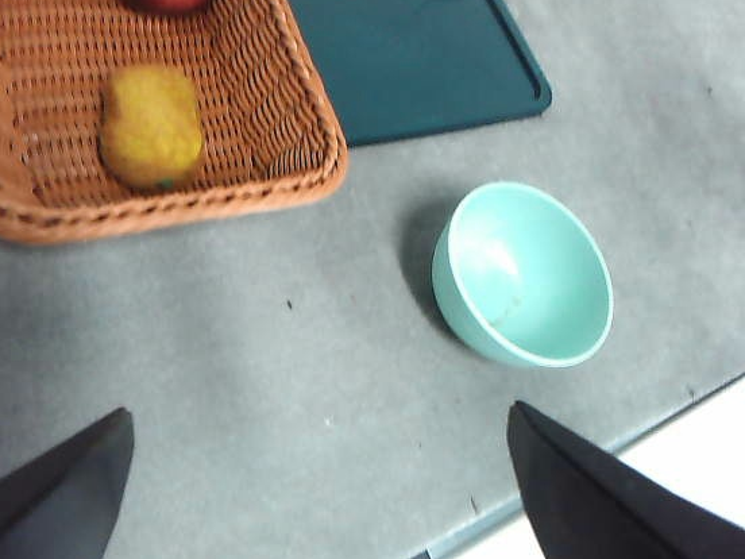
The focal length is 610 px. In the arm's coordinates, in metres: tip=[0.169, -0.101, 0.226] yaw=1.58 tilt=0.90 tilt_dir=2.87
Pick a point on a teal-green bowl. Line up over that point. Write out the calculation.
Teal-green bowl: pixel (521, 277)
Where the gripper would land: (181, 531)
Error right in the picture ≈ 0.225 m
Error up in the picture ≈ 0.177 m
Picture right, in the arm's axes = (cos(yaw), sin(yaw)) = (cos(1.58), sin(1.58)) = (-0.009, 1.000)
Picture up, in the arm's axes = (-sin(yaw), cos(yaw)) = (-1.000, -0.009)
Move = error right × picture right + error up × picture up = 0.225 × (-0.009, 1.000) + 0.177 × (-1.000, -0.009) = (-0.179, 0.223) m
New position = tip + move = (0.169, -0.101) + (-0.179, 0.223) = (-0.010, 0.122) m
Length of the move = √((-0.179)² + 0.223²) = 0.286 m
Lined up already (within 0.02 m)? 0.286 ≥ 0.02, so no
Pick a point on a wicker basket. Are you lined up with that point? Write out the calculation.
Wicker basket: pixel (23, 30)
Where the gripper would land: (181, 531)
Error right in the picture ≈ -0.124 m
Error up in the picture ≈ 0.264 m
Picture right, in the arm's axes = (cos(yaw), sin(yaw)) = (cos(1.58), sin(1.58)) = (-0.009, 1.000)
Picture up, in the arm's axes = (-sin(yaw), cos(yaw)) = (-1.000, -0.009)
Move = error right × picture right + error up × picture up = -0.124 × (-0.009, 1.000) + 0.264 × (-1.000, -0.009) = (-0.263, -0.126) m
New position = tip + move = (0.169, -0.101) + (-0.263, -0.126) = (-0.094, -0.227) m
Length of the move = √((-0.263)² + (-0.126)²) = 0.292 m
Lined up (within 0.02 m)? 0.292 ≥ 0.02, so no
